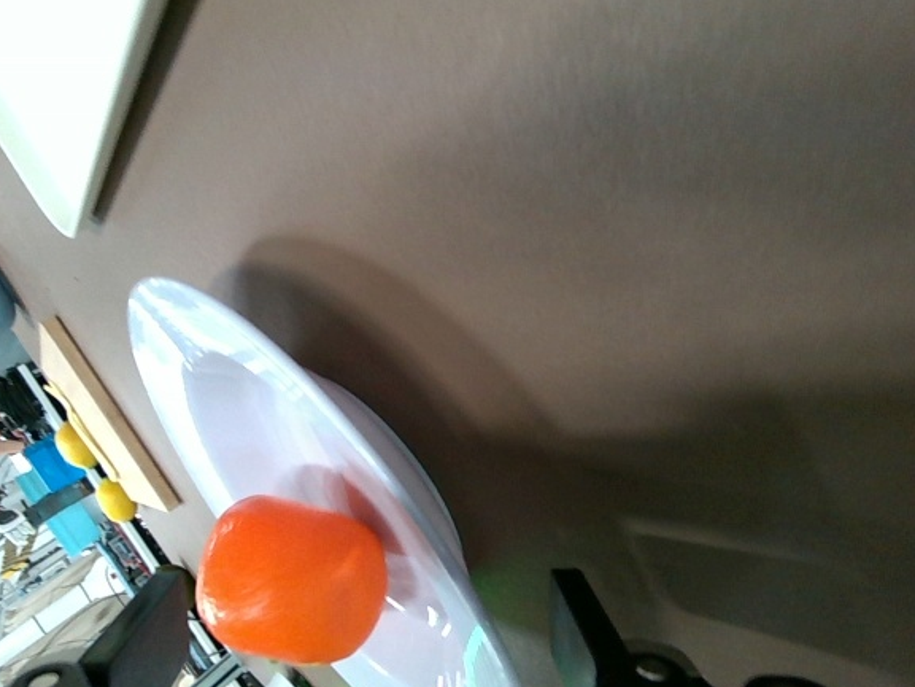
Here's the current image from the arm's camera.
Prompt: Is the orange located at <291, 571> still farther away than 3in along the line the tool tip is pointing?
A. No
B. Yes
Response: A. No

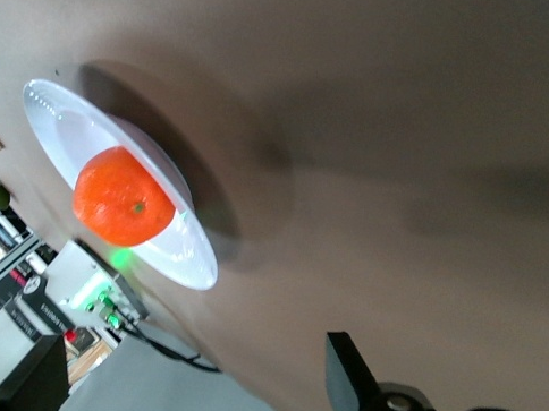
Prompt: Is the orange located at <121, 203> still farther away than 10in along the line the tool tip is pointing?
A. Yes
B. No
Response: B. No

